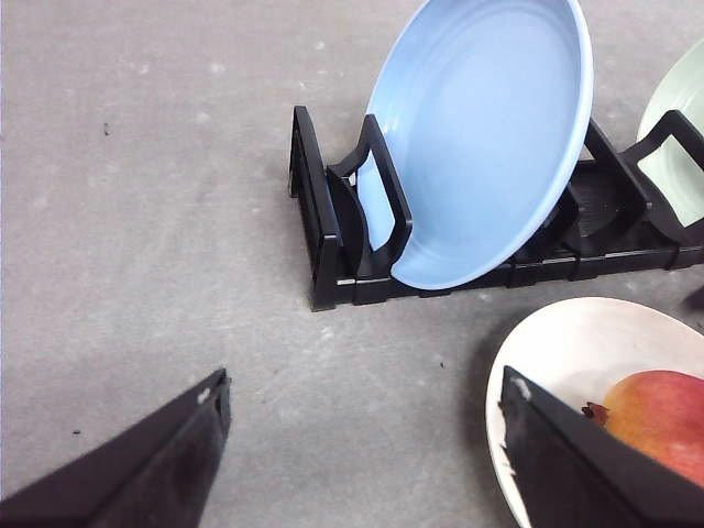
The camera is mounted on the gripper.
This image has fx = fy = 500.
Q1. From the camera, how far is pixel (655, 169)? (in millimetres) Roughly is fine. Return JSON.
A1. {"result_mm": 449}

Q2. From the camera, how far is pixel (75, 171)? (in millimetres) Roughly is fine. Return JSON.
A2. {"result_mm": 385}

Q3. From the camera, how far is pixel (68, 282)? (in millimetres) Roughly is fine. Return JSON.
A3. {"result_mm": 329}

